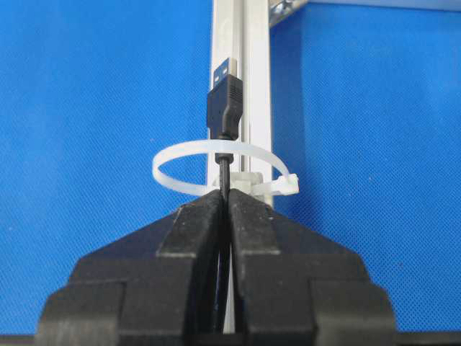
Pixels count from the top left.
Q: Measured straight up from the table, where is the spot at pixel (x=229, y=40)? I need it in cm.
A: 2.9
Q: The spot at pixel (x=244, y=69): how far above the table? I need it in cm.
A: 2.5
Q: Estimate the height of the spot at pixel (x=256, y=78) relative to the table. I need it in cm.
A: 2.6
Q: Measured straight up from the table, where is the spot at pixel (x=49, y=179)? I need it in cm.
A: 0.0
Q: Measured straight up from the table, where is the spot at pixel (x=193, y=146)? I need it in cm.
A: 8.0
